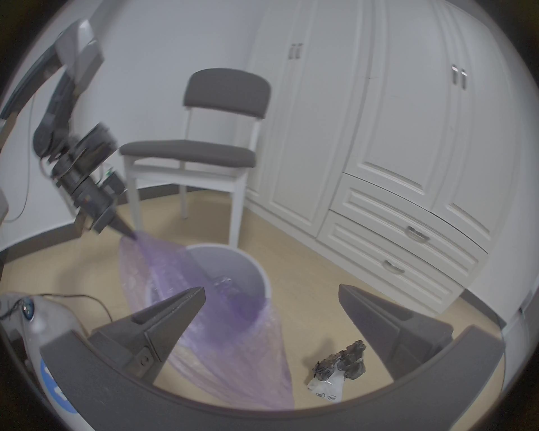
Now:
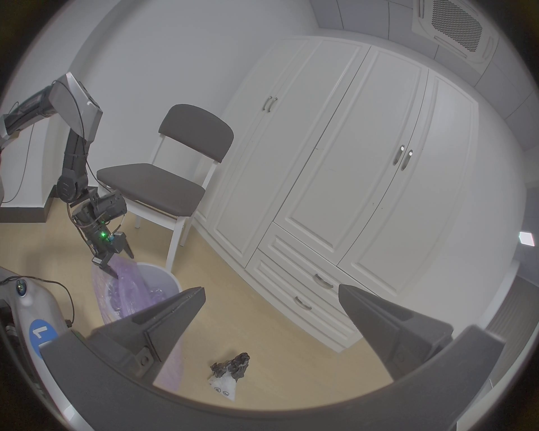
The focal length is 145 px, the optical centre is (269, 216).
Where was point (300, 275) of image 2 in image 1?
[388, 232]
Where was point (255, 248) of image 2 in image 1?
[326, 211]
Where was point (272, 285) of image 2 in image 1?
[354, 251]
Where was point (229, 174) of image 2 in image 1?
[274, 135]
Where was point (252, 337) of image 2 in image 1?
[344, 318]
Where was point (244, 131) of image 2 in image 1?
[278, 85]
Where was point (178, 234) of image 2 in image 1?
[240, 196]
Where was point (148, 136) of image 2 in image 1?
[173, 124]
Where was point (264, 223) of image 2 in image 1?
[332, 177]
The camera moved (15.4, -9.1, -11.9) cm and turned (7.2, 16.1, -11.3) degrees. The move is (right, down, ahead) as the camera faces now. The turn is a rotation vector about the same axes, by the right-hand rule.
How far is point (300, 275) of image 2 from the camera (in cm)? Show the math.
Match in image 1: (388, 232)
Lens distortion: too large to triangulate
Estimated depth ≈ 72.2 cm
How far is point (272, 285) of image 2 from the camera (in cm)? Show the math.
Match in image 1: (354, 251)
Lens distortion: too large to triangulate
Estimated depth ≈ 80.0 cm
